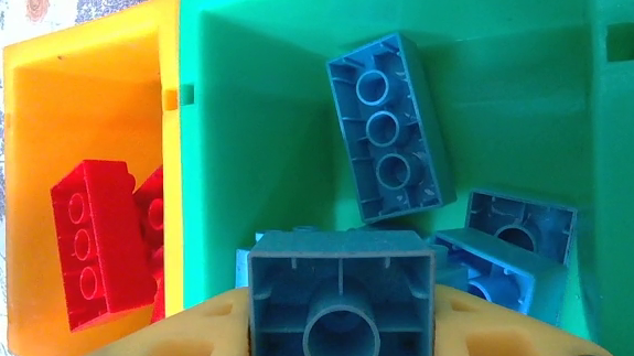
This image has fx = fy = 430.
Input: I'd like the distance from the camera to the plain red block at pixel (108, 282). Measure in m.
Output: 0.161
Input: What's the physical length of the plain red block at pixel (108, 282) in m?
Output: 0.063
